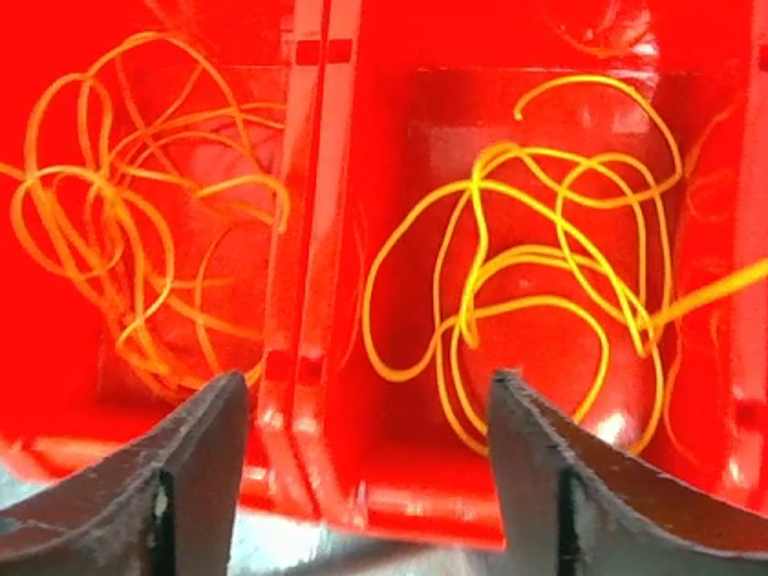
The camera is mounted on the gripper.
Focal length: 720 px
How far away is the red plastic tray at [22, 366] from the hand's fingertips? 15.5 centimetres
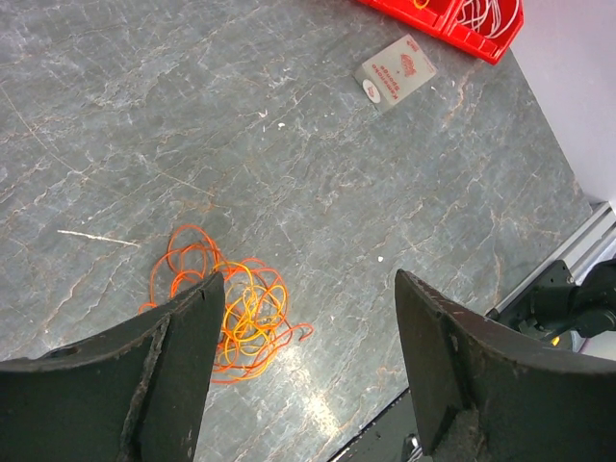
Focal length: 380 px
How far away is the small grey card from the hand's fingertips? 44.0 centimetres
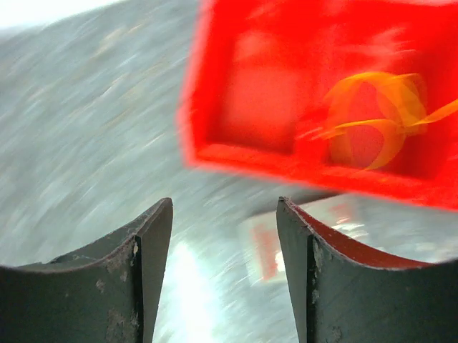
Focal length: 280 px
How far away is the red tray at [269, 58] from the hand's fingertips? 24.0 centimetres
